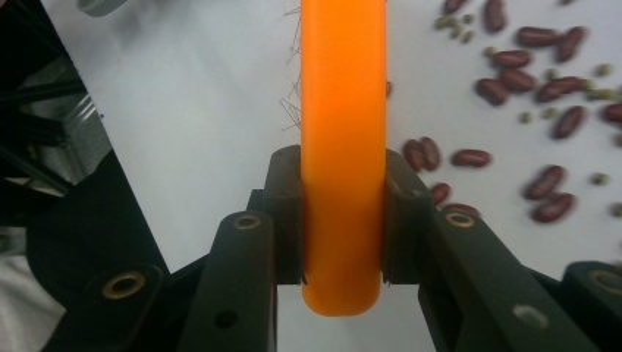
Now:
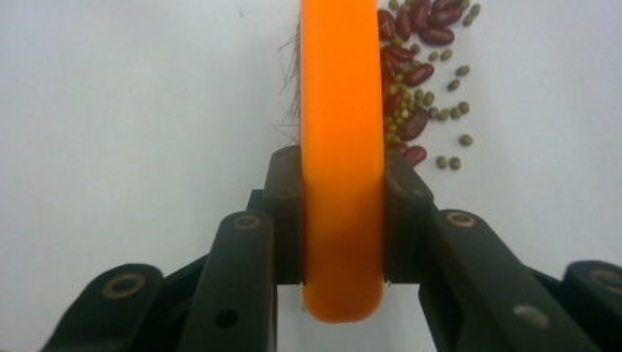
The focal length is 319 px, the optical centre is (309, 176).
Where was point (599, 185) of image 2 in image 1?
out of view
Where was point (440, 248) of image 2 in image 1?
on the gripper
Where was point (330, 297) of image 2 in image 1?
moved
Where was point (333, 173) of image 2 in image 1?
moved
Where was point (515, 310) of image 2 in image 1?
on the gripper
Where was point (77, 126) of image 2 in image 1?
hidden
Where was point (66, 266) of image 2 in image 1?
out of view
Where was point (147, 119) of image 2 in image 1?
hidden
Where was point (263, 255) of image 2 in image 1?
on the gripper
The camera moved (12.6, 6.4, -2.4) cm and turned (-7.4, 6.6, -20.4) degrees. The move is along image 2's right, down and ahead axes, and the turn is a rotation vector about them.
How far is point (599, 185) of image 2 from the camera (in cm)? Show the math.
Match in image 1: out of view, so can't triangulate
Depth ≈ 13.3 cm
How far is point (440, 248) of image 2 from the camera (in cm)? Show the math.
Match in image 1: it moves with the camera, so can't triangulate
Depth ≈ 6.9 cm
